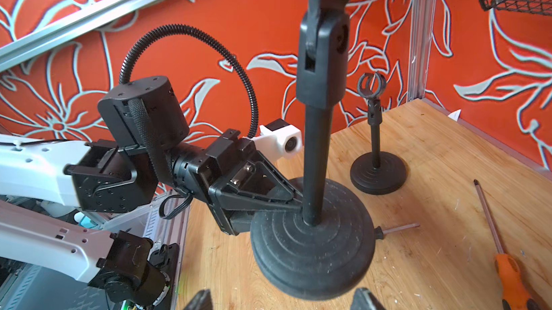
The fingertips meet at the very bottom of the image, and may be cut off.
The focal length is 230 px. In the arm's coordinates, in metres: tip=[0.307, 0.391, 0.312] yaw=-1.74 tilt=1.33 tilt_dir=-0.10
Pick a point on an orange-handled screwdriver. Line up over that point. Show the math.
Orange-handled screwdriver: at (513, 277)
Spot straight below the gripper: below the picture
Offset right in the picture ≈ 0.238 m
Offset up in the picture ≈ 0.106 m
Picture right, in the arm's axes = (cos(yaw), sin(yaw)) = (cos(-1.74), sin(-1.74)) = (-0.168, -0.986)
Picture up, in the arm's axes = (-sin(yaw), cos(yaw)) = (0.986, -0.168)
Move = offset right × picture right + offset up × picture up = 0.238 × (-0.168, -0.986) + 0.106 × (0.986, -0.168) = (0.065, -0.252) m
New position = tip + move = (0.307, 0.391) + (0.065, -0.252) = (0.372, 0.139) m
Length of the move = √(0.065² + (-0.252)²) = 0.260 m
Lined up before moving (within 0.02 m)? 0.260 ≥ 0.02, so no
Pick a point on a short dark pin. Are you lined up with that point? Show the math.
Short dark pin: at (399, 226)
Spot straight below the gripper: below the picture
Offset right in the picture ≈ 0.138 m
Offset up in the picture ≈ 0.217 m
Picture right, in the arm's axes = (cos(yaw), sin(yaw)) = (cos(-1.74), sin(-1.74)) = (-0.168, -0.986)
Picture up, in the arm's axes = (-sin(yaw), cos(yaw)) = (0.986, -0.168)
Move = offset right × picture right + offset up × picture up = 0.138 × (-0.168, -0.986) + 0.217 × (0.986, -0.168) = (0.191, -0.173) m
New position = tip + move = (0.307, 0.391) + (0.191, -0.173) = (0.498, 0.218) m
Length of the move = √(0.191² + (-0.173)²) = 0.258 m
Lined up (within 0.02 m)? 0.258 ≥ 0.02, so no
